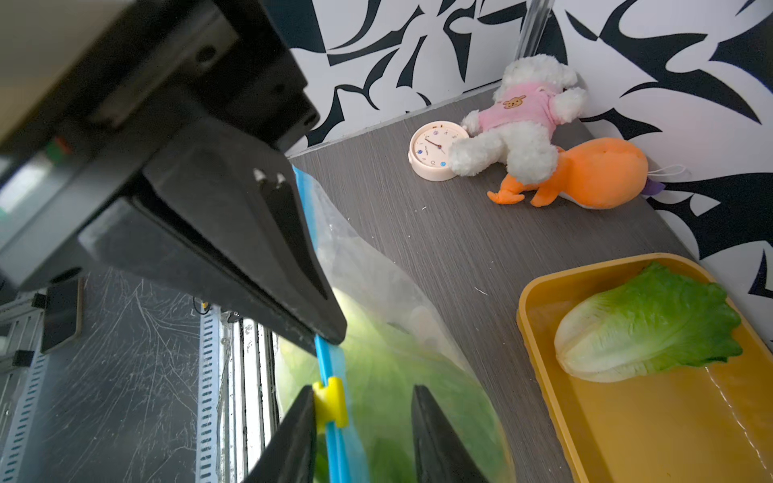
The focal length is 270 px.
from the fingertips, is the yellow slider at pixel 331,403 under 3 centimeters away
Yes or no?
yes
